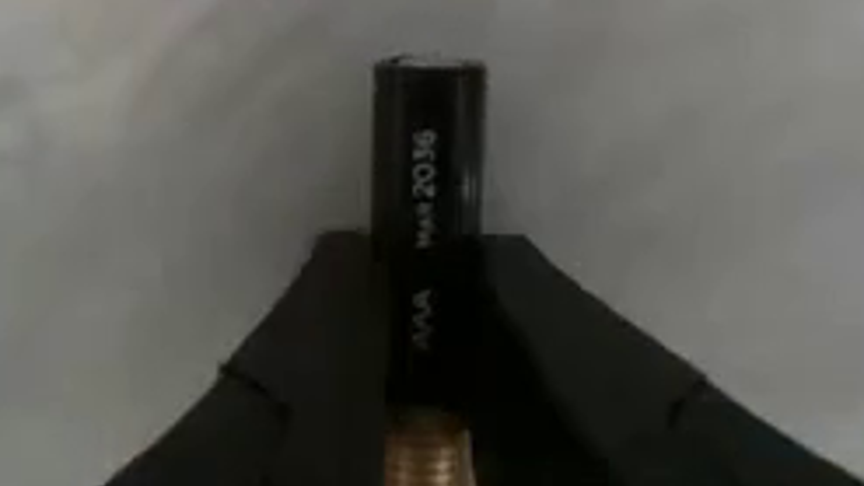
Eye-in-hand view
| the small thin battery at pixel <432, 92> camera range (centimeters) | 9.2 |
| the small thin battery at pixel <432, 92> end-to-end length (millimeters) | 29 |
